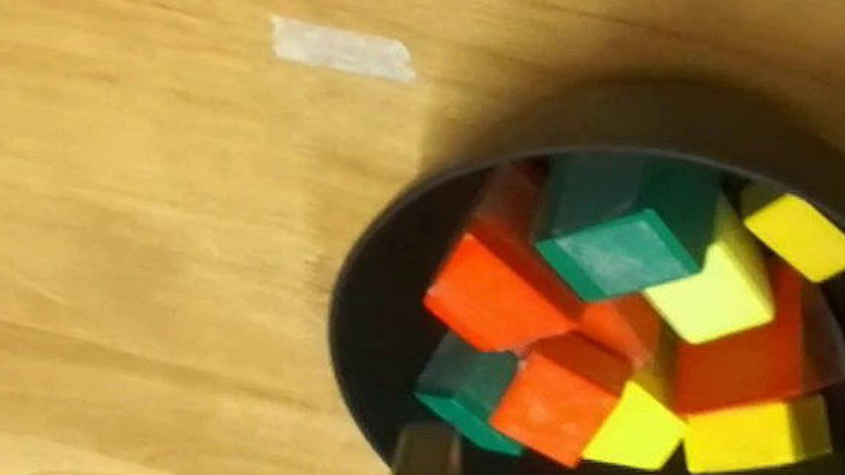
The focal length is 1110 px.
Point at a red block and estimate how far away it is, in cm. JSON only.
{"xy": [560, 400], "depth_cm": 30.9}
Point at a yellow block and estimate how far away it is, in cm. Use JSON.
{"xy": [788, 226], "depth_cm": 29.3}
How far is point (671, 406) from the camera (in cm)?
32.8
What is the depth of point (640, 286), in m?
0.291
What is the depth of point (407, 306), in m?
0.325
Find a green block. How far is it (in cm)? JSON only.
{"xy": [620, 233], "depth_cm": 27.5}
